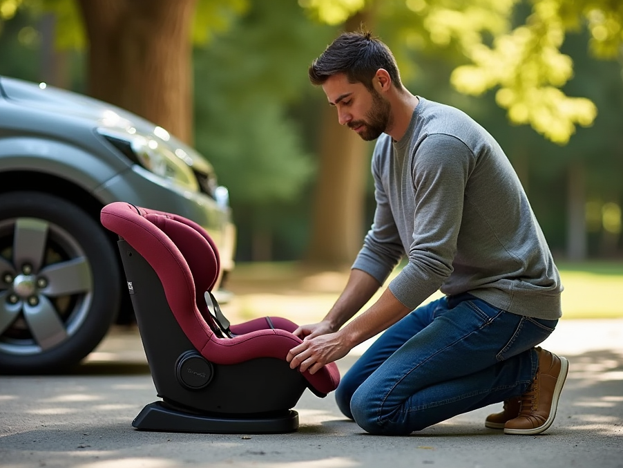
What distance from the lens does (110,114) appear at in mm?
5611

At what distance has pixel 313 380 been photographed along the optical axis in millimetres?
3645

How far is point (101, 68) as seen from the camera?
356 inches

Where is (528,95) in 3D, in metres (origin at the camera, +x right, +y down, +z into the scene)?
(3.38, -2.17, 14.49)

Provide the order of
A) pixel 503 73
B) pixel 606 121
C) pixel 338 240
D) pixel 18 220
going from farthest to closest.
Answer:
1. pixel 606 121
2. pixel 338 240
3. pixel 503 73
4. pixel 18 220

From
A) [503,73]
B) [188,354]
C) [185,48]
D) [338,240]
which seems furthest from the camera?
[338,240]

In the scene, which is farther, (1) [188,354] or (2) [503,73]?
(2) [503,73]

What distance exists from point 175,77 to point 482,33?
78.4 ft

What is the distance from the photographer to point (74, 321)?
5.19m

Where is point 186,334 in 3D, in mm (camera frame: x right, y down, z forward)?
(-486, 391, 3610)

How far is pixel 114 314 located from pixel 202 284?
4.70 ft

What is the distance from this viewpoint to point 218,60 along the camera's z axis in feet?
68.3

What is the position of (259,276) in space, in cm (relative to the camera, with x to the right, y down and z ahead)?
(-95, 78, 1684)

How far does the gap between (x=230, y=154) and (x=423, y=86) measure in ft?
23.2

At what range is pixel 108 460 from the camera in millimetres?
3017

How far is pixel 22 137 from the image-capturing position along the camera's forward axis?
17.1 ft

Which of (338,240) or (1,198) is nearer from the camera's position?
(1,198)

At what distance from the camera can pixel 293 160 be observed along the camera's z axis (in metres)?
31.3

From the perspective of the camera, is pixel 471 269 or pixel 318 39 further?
pixel 318 39

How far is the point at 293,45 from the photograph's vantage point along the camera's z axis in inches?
769

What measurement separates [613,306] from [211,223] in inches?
273

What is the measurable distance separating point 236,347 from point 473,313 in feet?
3.13

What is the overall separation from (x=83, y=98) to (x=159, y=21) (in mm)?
3357
